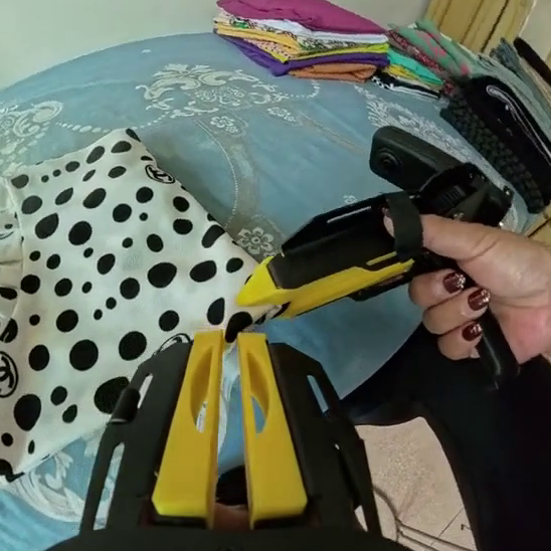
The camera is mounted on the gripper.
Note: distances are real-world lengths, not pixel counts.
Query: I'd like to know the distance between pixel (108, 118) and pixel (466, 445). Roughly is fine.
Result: 728 mm
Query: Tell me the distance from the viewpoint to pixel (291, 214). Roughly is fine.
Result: 358 mm
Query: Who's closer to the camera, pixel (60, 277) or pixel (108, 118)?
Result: pixel (60, 277)
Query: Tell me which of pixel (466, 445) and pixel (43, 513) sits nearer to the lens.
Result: pixel (43, 513)
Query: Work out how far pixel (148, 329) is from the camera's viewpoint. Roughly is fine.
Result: 229 mm
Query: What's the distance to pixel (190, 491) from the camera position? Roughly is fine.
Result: 51 mm
